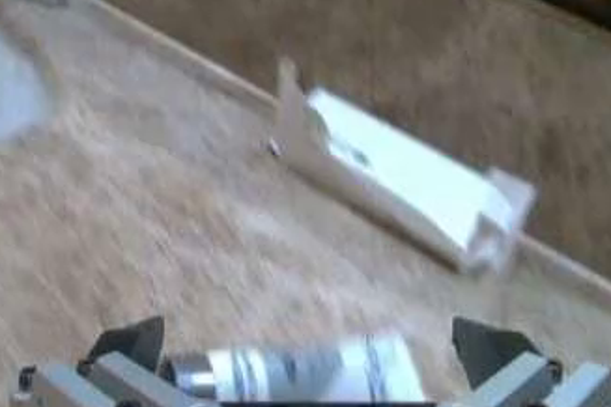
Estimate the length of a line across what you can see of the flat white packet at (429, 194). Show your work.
True size ≈ 17.2 cm
Edges: (276, 116), (518, 240)
Size in the image = √((518 − 276)² + (240 − 116)²) = 272 px
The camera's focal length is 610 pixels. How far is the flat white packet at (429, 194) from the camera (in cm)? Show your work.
Depth = focal length × true size / size in the image = 610 × 17.2 / 272 = 38.6 cm
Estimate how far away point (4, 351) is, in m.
0.214
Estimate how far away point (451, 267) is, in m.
0.383
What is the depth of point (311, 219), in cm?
37.4
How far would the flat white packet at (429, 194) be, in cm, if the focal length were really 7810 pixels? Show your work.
Depth = focal length × true size / size in the image = 7810 × 17.2 / 272 = 493.9 cm
